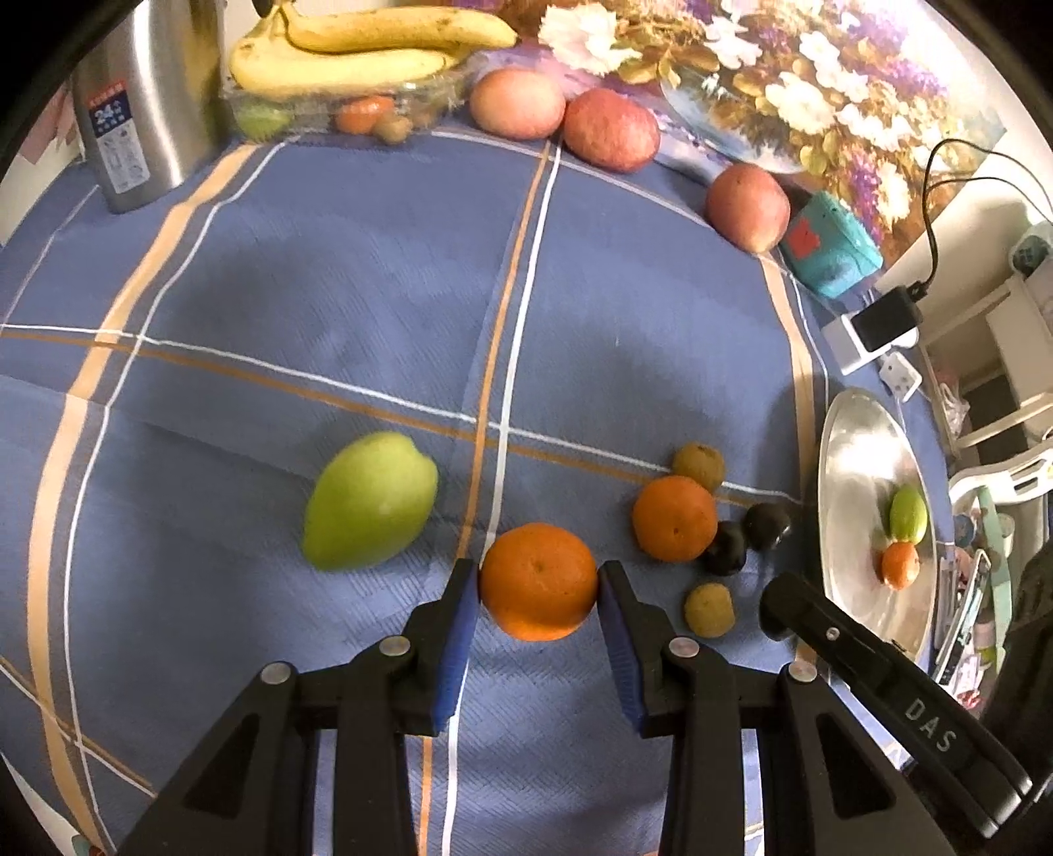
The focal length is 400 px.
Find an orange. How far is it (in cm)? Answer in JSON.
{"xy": [539, 581], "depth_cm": 10.7}
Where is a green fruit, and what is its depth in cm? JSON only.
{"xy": [370, 504], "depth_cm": 11.7}
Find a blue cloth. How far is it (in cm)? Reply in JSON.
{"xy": [330, 295], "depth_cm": 16.4}
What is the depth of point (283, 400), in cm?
14.5
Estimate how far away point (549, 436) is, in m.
0.176
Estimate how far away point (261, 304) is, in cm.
15.2
